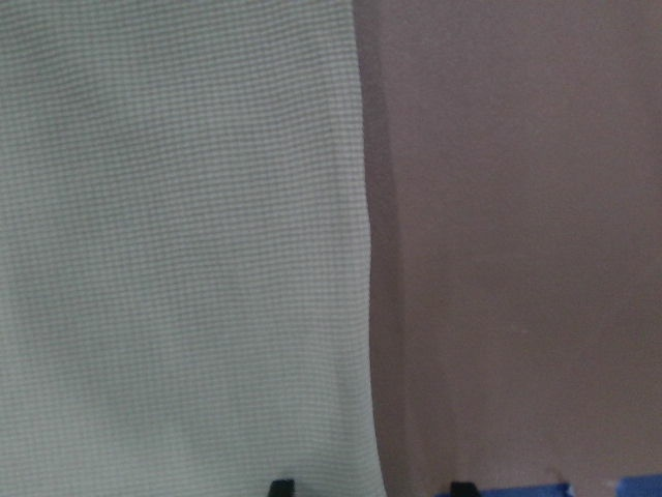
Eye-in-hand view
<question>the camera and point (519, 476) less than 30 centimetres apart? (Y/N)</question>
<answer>Y.</answer>
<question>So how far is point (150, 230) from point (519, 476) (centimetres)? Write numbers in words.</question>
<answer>Fourteen centimetres.</answer>
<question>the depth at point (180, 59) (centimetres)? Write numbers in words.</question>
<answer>Fourteen centimetres.</answer>
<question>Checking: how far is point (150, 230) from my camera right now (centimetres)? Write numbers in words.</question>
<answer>Fourteen centimetres.</answer>
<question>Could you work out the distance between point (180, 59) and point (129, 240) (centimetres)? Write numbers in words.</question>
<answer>Six centimetres.</answer>
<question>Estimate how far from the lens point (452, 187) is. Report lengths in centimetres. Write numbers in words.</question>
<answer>Fifteen centimetres.</answer>
